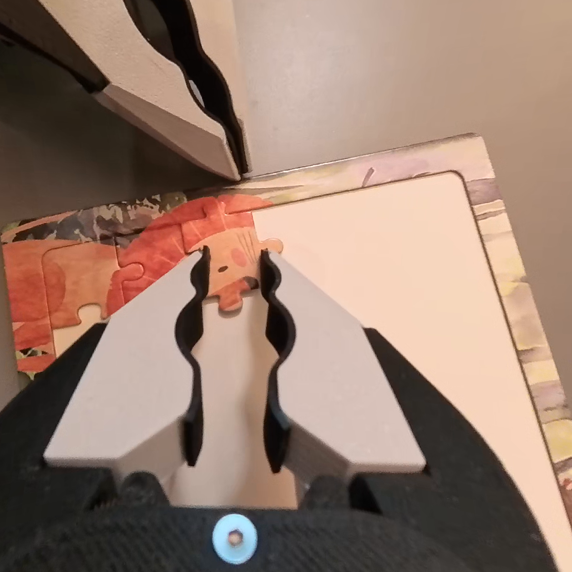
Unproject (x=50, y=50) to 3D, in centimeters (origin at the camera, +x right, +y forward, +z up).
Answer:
(-6.5, 9.2, 6.4)

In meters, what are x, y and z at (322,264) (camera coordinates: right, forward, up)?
(0.014, 0.163, 0.009)

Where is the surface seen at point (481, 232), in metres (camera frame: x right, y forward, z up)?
(0.083, 0.174, 0.024)

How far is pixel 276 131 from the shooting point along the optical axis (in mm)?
169

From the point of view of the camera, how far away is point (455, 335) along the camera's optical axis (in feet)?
0.54

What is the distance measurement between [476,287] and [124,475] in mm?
157

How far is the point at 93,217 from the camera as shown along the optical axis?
15.2cm

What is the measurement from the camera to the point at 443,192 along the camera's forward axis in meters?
0.17

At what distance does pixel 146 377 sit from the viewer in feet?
0.25

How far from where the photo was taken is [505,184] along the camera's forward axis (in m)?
0.18

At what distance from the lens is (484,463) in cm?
6.9

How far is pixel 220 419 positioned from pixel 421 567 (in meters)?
0.11

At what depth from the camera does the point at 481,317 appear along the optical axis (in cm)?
16.9

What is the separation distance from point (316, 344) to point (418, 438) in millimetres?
29

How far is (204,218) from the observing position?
0.16m

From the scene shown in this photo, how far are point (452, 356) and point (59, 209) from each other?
0.18 m
